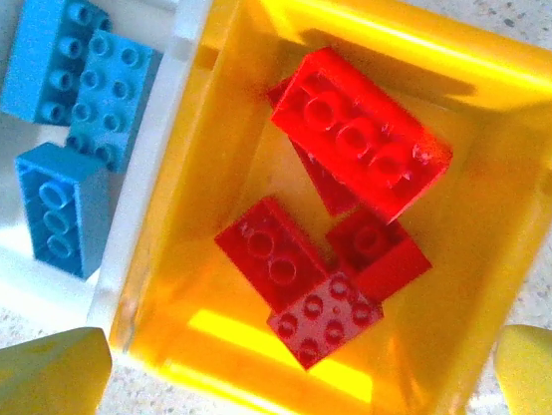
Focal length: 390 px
end effector to the white bin at (146, 144) axial (centimetres): 5
sideways offset of the yellow bin at (394, 38) from fingertips (centimetres): 3 right
lateral gap from the jaws to the white bin at (146, 144) (centimetres): 5 left
forward TCP travel left to the yellow bin at (394, 38) (centimetres): 6
